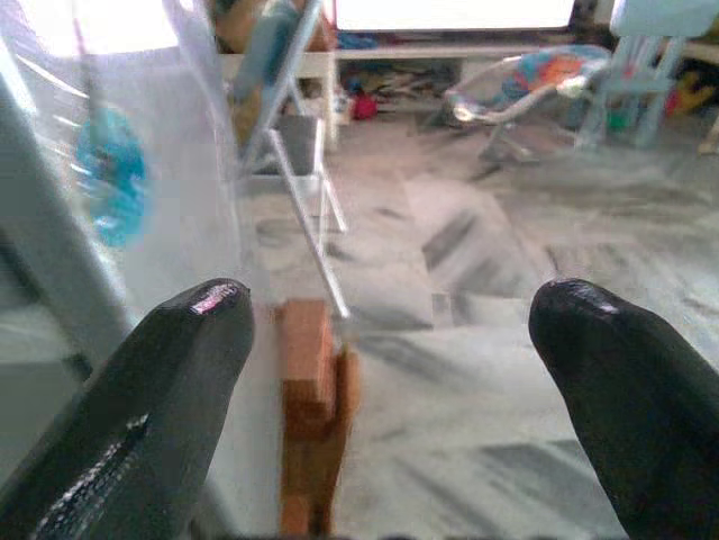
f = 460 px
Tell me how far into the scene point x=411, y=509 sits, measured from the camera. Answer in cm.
80.3
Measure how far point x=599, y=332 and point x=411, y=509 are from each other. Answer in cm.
83.2
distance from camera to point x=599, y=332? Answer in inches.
3.1
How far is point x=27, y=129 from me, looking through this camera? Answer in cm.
17.5
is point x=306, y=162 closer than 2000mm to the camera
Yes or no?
yes
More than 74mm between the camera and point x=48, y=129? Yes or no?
yes
